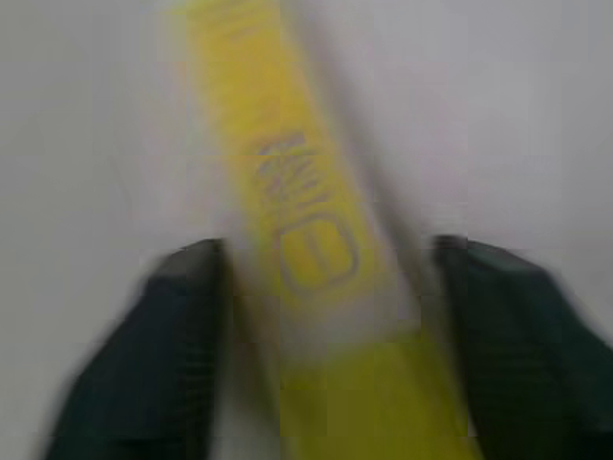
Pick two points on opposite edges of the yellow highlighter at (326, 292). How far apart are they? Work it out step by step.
Real size ≈ 2.5 cm
Endpoints: (250, 316), (399, 270)
Size in the image = √((399 - 250)² + (316 - 270)²) = 156 px
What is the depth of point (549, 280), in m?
0.075
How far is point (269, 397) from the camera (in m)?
0.098
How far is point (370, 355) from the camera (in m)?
0.087
